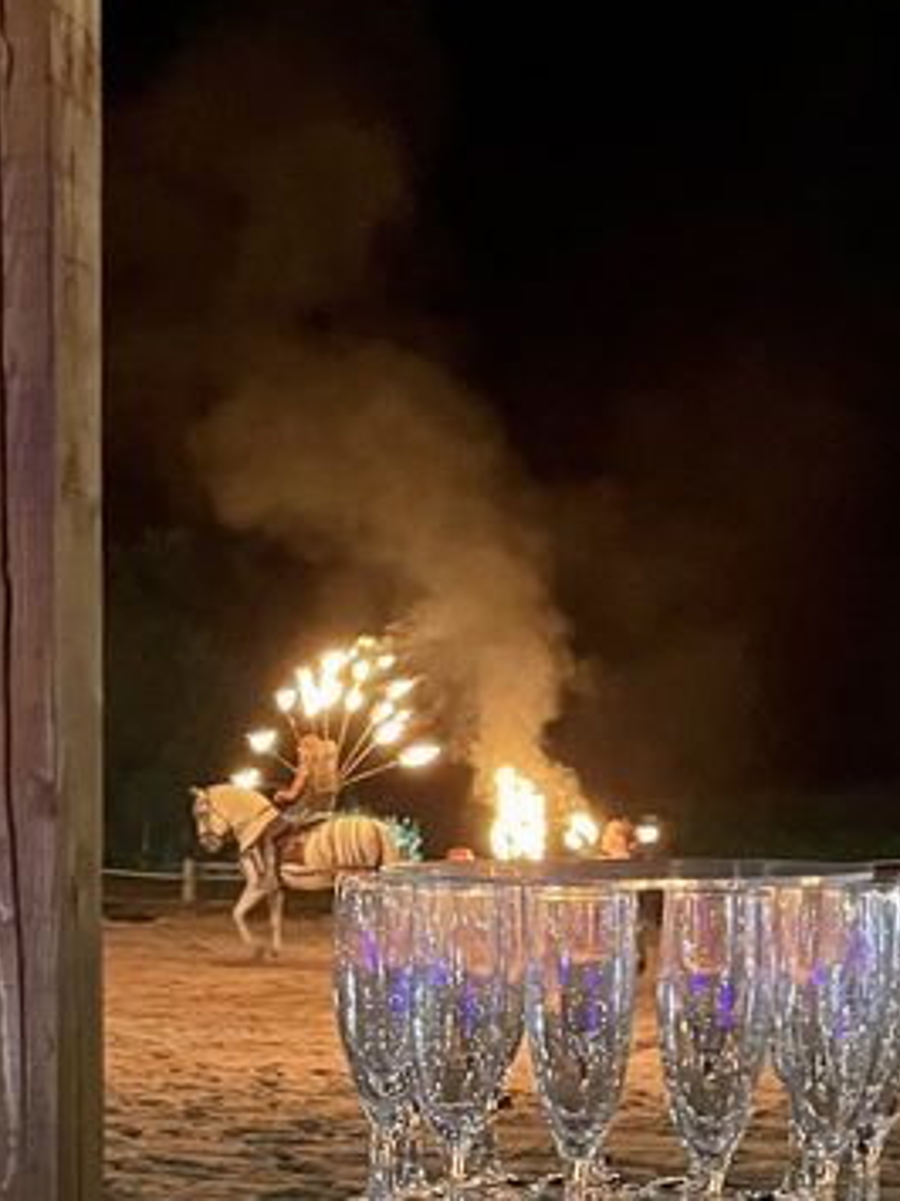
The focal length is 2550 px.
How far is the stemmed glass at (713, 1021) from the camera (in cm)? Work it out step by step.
Endpoints: (715, 880), (709, 1200)
Physical span ≈ 31.3 cm
Span in the image = √((715 − 709)² + (1200 − 880)²) = 320 px
Depth = focal length × physical span ÷ span in the image = 2550 × 31.3 ÷ 320 = 249.4 cm
